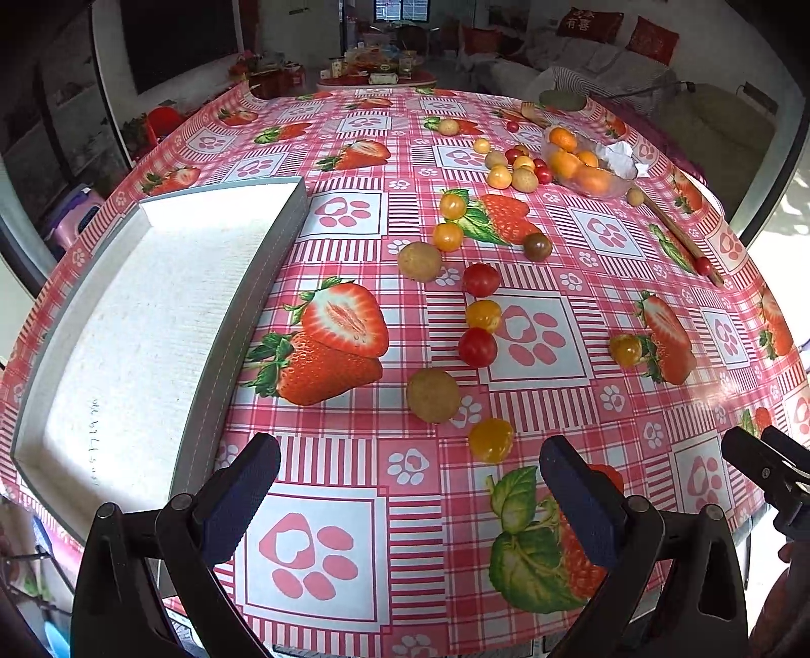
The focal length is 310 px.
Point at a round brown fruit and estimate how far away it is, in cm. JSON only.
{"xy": [431, 394], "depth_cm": 14.2}
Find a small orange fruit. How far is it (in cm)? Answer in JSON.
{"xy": [586, 156], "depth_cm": 28.8}
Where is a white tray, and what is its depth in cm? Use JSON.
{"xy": [172, 302], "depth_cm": 18.3}
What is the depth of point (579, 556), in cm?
11.5
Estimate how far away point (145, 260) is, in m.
0.209
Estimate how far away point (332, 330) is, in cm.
18.0
